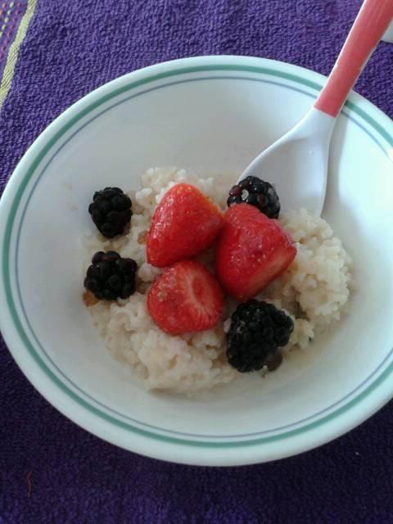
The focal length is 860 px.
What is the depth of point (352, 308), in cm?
33.6
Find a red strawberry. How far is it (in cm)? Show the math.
Position in the image: (251, 251)
Edge pixels: (243, 300), (258, 210)
Apparent span = √((258 - 243)² + (300 - 210)²) = 91 px
Real span ≈ 3.5 cm
Depth = focal length · real span / apparent span = 860 · 3.5 / 91 = 33.1 cm
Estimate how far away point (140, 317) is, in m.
0.328
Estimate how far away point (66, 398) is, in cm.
29.4
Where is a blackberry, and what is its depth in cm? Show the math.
Position in the image: (257, 336)
Edge pixels: (241, 372), (272, 304)
Apparent span = √((272 - 241)² + (372 - 304)²) = 75 px
Real span ≈ 2.7 cm
Depth = focal length · real span / apparent span = 860 · 2.7 / 75 = 31.0 cm
